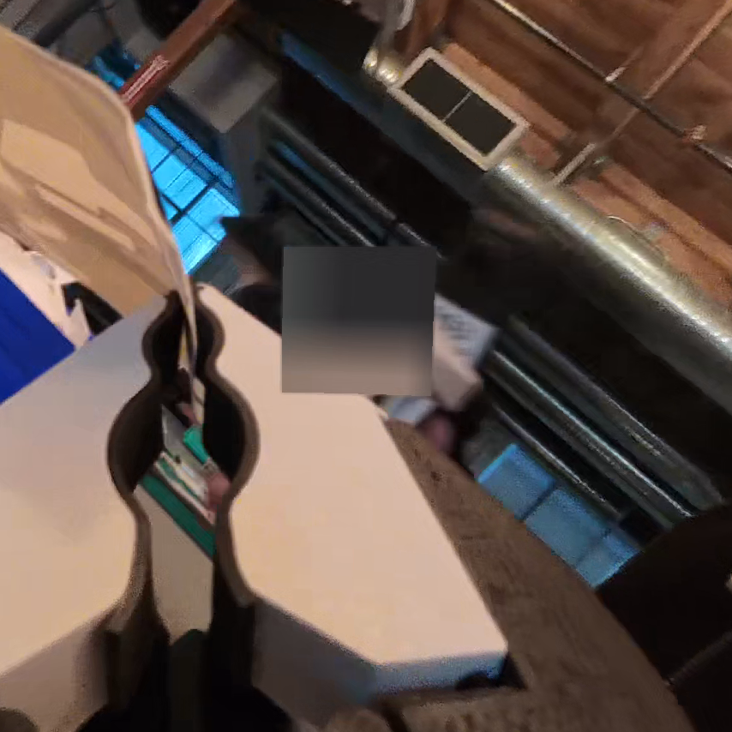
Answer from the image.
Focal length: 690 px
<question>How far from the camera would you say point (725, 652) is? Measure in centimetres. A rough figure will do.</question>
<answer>Its depth is about 32 centimetres.</answer>
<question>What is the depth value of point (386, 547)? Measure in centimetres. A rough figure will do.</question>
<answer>I'd estimate 8 centimetres.</answer>
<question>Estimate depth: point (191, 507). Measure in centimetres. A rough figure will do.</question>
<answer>Close to 97 centimetres.</answer>
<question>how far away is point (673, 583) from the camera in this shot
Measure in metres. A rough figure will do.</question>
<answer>Maybe 0.39 metres.</answer>
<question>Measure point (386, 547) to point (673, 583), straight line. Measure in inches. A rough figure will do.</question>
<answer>I'd say 14 inches.</answer>
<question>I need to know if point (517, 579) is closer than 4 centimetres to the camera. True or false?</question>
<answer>False</answer>
